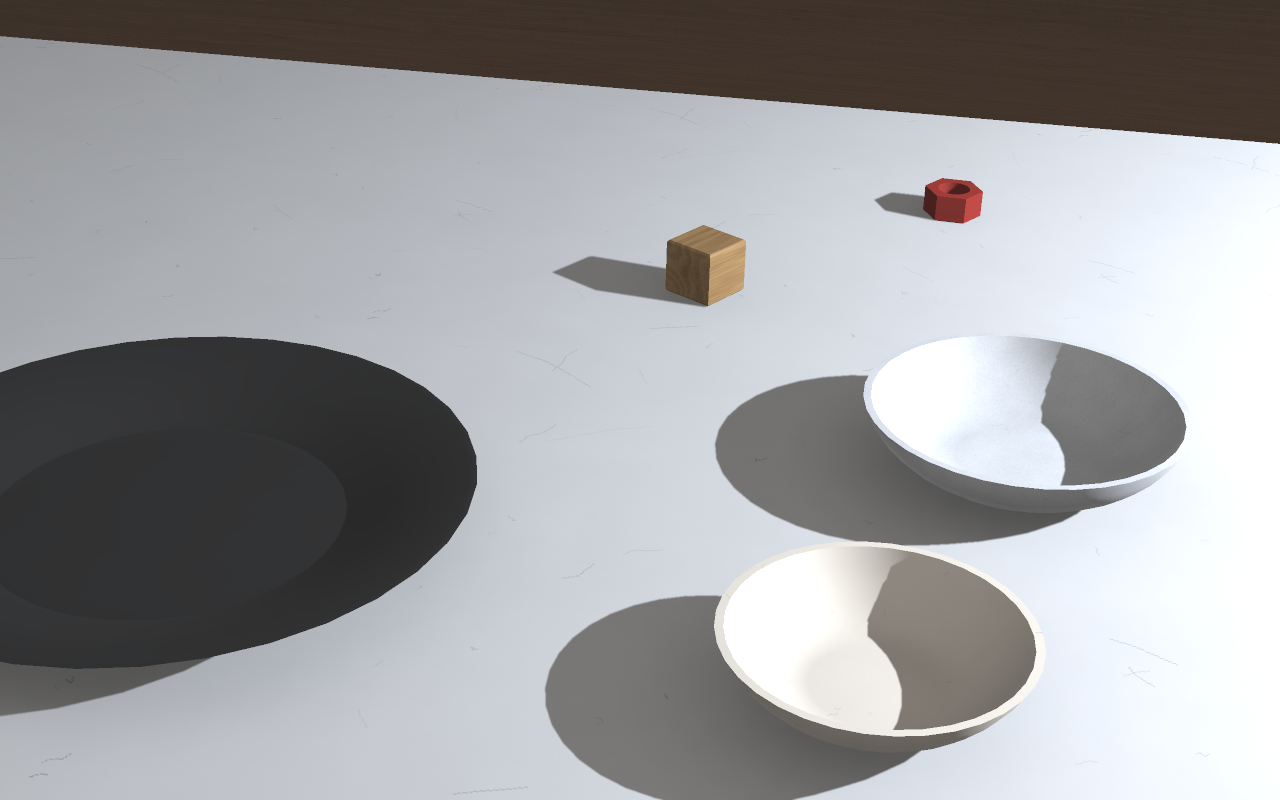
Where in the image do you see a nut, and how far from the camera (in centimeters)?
(952,200), 94.1 centimeters

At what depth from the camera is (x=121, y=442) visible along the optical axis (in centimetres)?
72.4

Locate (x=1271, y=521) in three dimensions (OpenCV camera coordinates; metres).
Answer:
(0.239, 0.046, 0.699)

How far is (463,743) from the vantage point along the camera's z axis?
57.4cm

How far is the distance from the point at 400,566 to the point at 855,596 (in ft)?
0.51

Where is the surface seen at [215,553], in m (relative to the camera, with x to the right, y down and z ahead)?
(-0.151, 0.055, 0.657)

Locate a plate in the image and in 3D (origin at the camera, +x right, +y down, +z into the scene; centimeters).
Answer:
(212,496), at (-16.0, 3.6, 69.0)

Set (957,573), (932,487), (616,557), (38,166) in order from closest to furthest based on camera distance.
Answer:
1. (957,573)
2. (616,557)
3. (932,487)
4. (38,166)

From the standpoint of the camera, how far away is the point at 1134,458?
2.364ft

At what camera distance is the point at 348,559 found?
25.45 inches

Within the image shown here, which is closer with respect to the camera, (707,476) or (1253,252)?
(707,476)

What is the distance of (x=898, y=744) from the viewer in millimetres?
546

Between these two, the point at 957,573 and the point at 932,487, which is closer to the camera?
the point at 957,573

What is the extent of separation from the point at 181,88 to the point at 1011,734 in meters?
0.71

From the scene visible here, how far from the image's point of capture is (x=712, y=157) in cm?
102.0

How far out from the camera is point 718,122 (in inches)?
42.11

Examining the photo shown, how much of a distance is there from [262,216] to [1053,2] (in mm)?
3805

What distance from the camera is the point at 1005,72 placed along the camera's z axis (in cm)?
397.1

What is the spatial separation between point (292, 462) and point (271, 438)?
0.02 m
